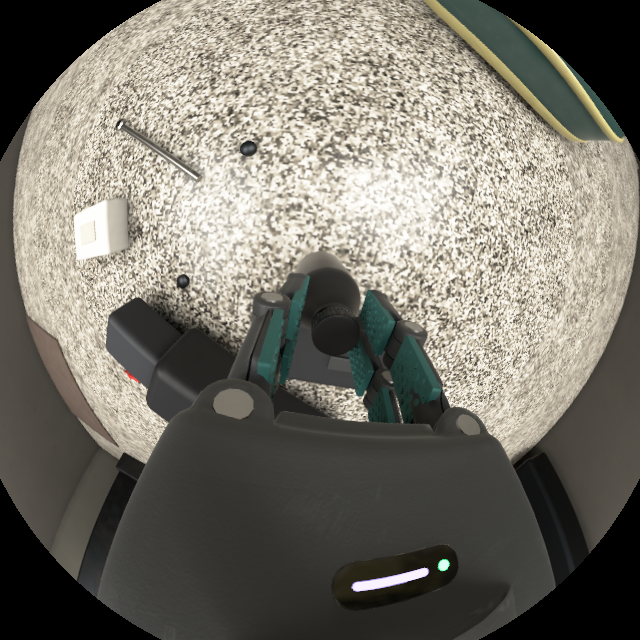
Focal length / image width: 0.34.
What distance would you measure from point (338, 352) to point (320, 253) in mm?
118

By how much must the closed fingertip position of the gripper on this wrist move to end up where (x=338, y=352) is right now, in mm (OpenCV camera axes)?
(4, 13, -3)

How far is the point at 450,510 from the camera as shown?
0.021 m

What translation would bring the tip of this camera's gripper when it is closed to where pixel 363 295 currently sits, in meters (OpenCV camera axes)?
(0.055, -0.040, 0.168)

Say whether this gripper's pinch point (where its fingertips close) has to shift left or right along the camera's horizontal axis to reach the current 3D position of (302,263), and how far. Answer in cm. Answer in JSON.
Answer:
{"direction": "left", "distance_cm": 2.3}

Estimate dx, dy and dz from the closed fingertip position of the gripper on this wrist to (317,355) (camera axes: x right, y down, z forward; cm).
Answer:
(-1.0, 4.0, 14.8)

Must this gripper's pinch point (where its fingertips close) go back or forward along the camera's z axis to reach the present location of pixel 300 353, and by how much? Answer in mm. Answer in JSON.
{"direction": "forward", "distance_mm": 147}

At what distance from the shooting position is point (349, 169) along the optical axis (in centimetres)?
22.1

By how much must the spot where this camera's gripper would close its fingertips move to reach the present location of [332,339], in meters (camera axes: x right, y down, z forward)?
(0.001, 0.005, -0.008)

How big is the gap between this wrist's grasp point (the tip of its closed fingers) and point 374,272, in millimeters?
181

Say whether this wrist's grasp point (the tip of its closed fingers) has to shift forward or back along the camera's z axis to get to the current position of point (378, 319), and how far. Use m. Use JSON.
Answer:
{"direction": "back", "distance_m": 0.023}

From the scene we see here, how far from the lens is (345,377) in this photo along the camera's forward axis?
293mm

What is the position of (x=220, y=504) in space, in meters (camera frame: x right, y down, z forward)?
(-0.013, 0.024, 0.019)

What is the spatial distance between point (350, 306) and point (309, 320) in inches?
1.17

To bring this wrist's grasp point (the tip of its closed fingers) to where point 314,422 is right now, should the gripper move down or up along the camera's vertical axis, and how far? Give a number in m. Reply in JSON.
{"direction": "down", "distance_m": 0.016}

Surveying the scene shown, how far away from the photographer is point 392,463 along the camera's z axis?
0.030m

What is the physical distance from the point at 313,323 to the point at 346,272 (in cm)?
5.5

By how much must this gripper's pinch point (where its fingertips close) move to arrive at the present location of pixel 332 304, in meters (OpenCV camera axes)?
(0.001, -0.015, 0.004)

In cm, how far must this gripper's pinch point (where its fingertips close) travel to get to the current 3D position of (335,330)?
1.1

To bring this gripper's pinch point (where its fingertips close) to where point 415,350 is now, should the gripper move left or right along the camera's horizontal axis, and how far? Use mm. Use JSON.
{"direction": "right", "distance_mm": 29}
